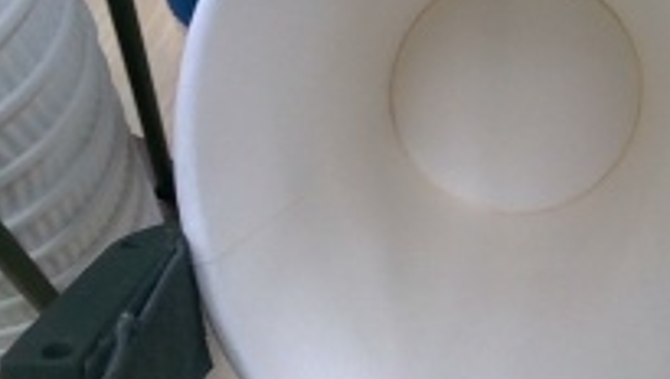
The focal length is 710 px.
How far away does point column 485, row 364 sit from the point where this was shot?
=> Around 9.5 centimeters.
